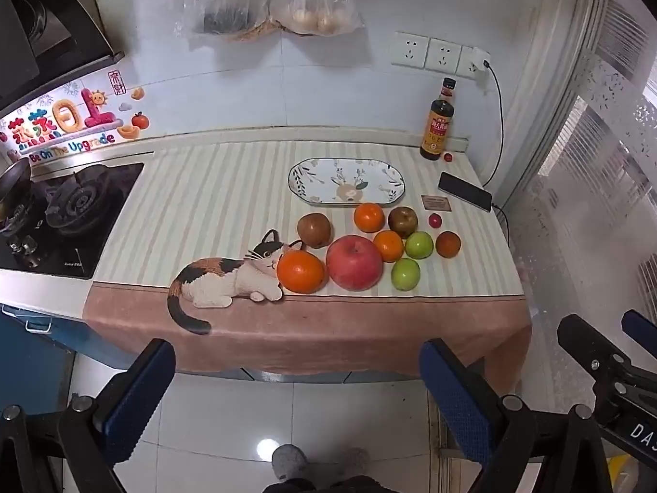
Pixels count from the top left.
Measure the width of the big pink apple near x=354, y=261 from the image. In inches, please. Approx. 3.8in.
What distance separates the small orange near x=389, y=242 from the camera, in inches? Approx. 21.2in.
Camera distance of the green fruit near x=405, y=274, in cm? Approx. 50.3cm.
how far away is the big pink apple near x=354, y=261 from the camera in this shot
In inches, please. Approx. 19.2in.
